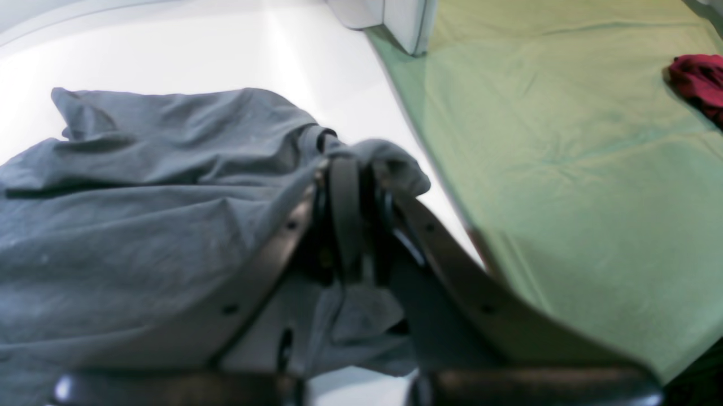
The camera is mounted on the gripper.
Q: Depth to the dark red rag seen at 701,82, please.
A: Approx. 433 mm.
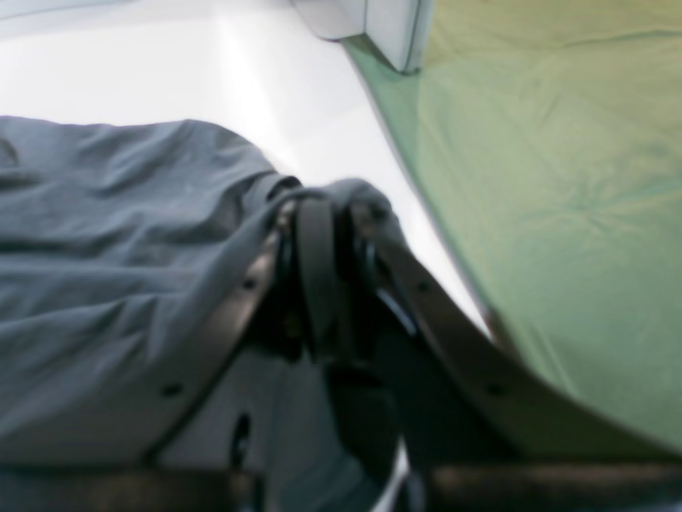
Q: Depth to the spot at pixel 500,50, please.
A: Approx. 508 mm.
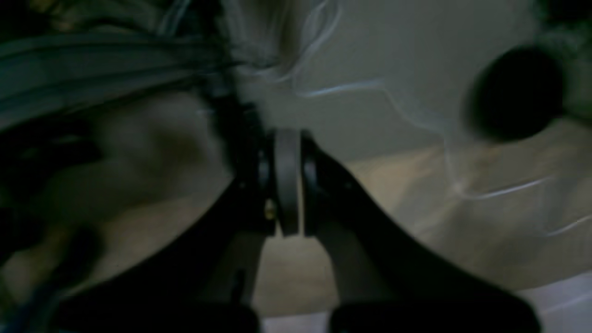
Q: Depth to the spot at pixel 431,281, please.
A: Approx. 50 mm.
